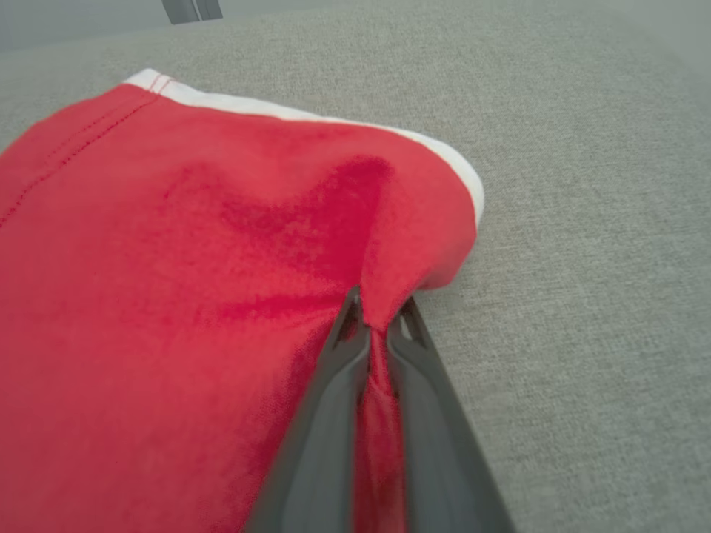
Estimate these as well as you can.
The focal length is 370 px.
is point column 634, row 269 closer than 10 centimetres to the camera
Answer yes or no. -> No
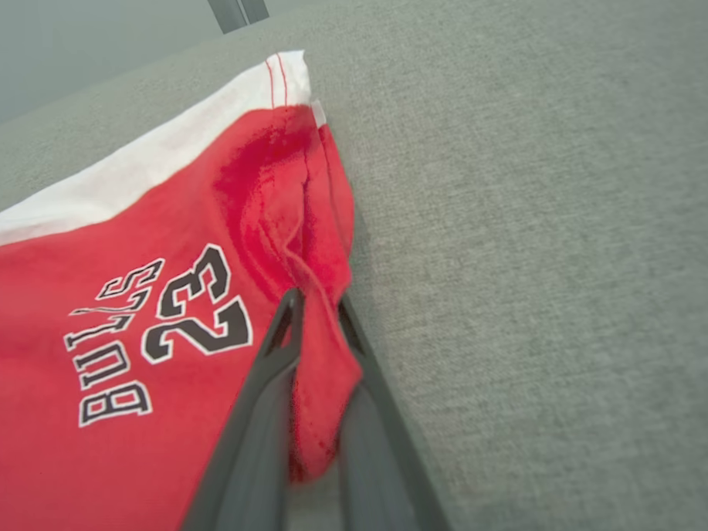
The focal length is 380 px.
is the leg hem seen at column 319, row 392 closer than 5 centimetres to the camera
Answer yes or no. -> No
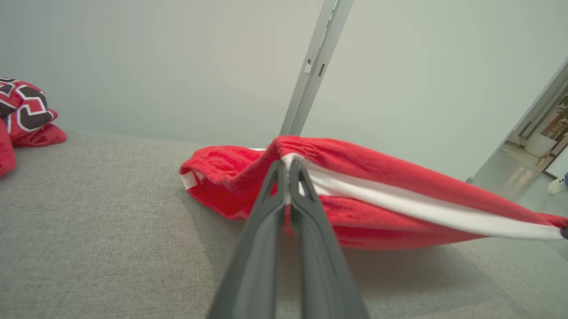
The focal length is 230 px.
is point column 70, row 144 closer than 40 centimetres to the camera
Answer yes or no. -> Yes
